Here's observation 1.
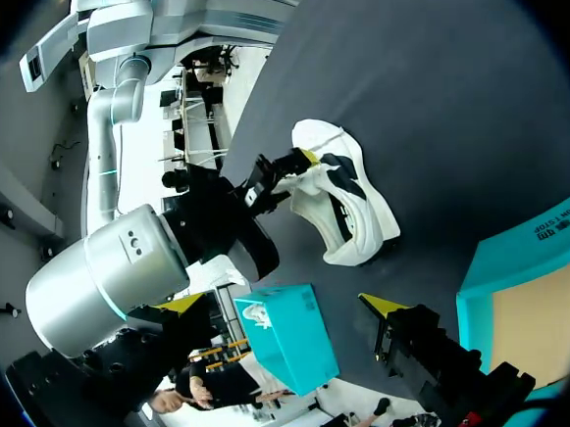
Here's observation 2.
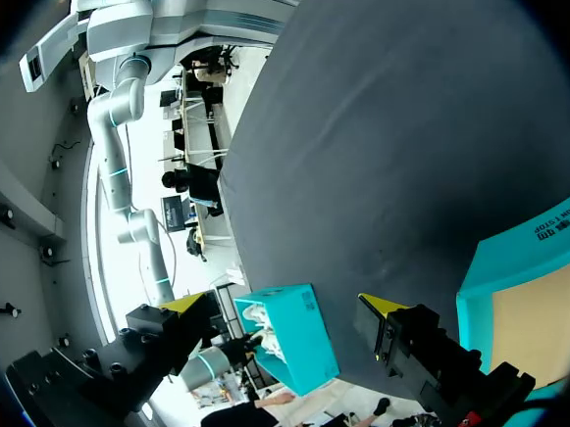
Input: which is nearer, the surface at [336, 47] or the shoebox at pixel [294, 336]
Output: The surface at [336, 47], by the look of it.
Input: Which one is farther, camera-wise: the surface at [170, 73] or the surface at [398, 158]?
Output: Looks like the surface at [170, 73].
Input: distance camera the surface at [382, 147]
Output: 11.5 inches, roughly.
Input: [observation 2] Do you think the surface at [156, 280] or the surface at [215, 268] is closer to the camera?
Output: The surface at [156, 280].
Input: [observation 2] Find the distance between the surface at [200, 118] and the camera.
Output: Estimated at 152.0 inches.
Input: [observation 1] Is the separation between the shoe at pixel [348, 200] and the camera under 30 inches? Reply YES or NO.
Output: YES
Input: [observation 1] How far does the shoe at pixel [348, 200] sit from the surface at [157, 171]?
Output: Straight line: 150.9 inches.
